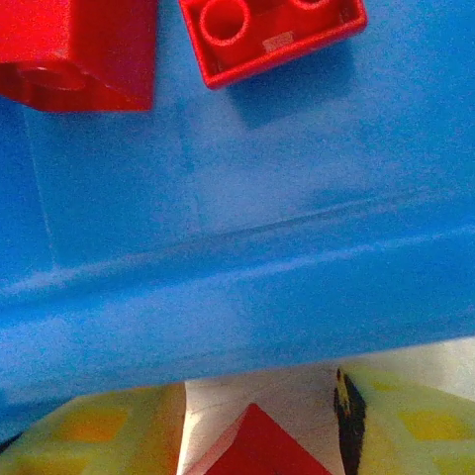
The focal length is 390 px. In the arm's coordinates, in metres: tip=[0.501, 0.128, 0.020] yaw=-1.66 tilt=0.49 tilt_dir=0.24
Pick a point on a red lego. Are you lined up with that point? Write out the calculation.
Red lego: at (52, 54)
Going straight down, the gripper lands at: (262, 380)
Gap right in the image ≈ -0.030 m
Gap up in the image ≈ 0.068 m
Image right, in the arm's axes = (cos(yaw), sin(yaw)) = (cos(-1.66), sin(-1.66)) = (-0.089, -0.996)
Image up, in the arm's axes = (-sin(yaw), cos(yaw)) = (0.996, -0.089)
Move = gap right × image right + gap up × image up = -0.030 × (-0.089, -0.996) + 0.068 × (0.996, -0.089) = (0.070, 0.024) m
Target = tip + move = (0.501, 0.128) + (0.070, 0.024) = (0.571, 0.152) m
Distance to move = √(0.070² + 0.024²) = 0.074 m
Lined up (within 0.02 m)? 0.074 ≥ 0.02, so no
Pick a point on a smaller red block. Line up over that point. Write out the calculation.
Smaller red block: at (241, 39)
Going straight down, the gripper lands at: (262, 380)
Gap right in the image ≈ 0.002 m
Gap up in the image ≈ 0.070 m
Image right, in the arm's axes = (cos(yaw), sin(yaw)) = (cos(-1.66), sin(-1.66)) = (-0.089, -0.996)
Image up, in the arm's axes = (-sin(yaw), cos(yaw)) = (0.996, -0.089)
Move = gap right × image right + gap up × image up = 0.002 × (-0.089, -0.996) + 0.070 × (0.996, -0.089) = (0.070, -0.008) m
Target = tip + move = (0.501, 0.128) + (0.070, -0.008) = (0.571, 0.120) m
Distance to move = √(0.070² + (-0.008)²) = 0.070 m
Already lined up (within 0.02 m)? 0.070 ≥ 0.02, so no
